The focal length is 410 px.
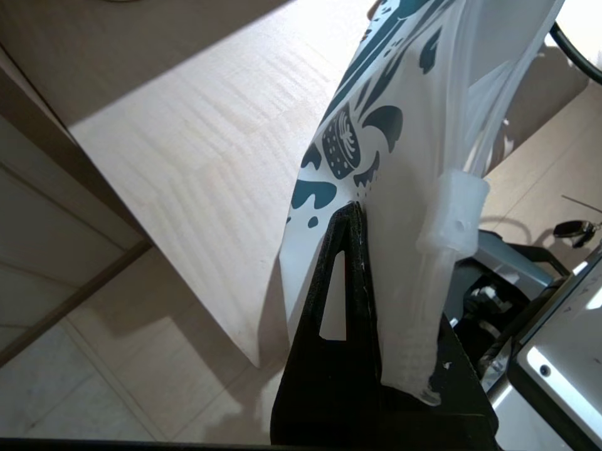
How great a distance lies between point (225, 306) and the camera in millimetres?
261

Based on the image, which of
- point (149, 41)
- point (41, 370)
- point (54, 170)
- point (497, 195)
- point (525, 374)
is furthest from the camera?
point (497, 195)

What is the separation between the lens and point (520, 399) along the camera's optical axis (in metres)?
0.384

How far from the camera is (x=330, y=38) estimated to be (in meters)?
0.330

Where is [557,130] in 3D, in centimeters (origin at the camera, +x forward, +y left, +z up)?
(126.7, -83.2, 30.8)

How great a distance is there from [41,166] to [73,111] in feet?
1.139

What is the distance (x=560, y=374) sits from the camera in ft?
1.307

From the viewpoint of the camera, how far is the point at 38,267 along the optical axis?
769mm

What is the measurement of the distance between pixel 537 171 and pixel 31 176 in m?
1.284

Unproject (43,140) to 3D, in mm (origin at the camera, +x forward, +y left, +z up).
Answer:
(260, 159, 52)

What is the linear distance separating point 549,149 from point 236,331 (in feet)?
4.360

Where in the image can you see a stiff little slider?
[454,206]

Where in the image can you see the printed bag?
(407, 206)

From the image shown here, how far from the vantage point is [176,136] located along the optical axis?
0.294 metres

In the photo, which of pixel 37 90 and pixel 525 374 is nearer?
pixel 37 90

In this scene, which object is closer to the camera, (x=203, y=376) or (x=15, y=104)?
(x=15, y=104)

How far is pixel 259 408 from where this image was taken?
98.0 cm

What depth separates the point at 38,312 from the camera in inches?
35.86

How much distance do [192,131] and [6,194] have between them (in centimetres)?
42.6
